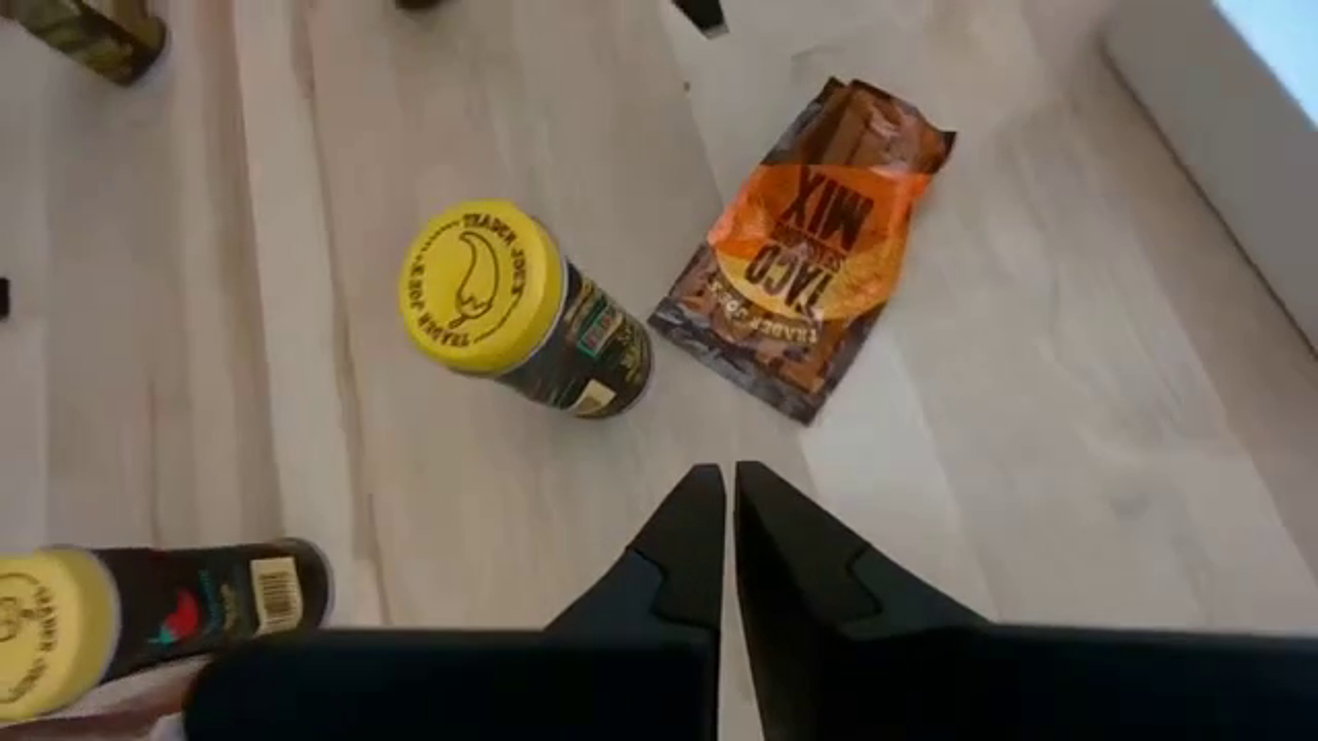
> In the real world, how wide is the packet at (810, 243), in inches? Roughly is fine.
Something like 3 inches.
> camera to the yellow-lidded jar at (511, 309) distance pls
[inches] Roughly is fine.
It's about 7 inches away.
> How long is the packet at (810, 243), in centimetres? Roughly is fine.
Roughly 12 centimetres at its longest.
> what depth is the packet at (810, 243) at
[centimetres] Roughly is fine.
Maybe 26 centimetres.
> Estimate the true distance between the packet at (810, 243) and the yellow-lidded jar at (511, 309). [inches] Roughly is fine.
I get 5 inches.
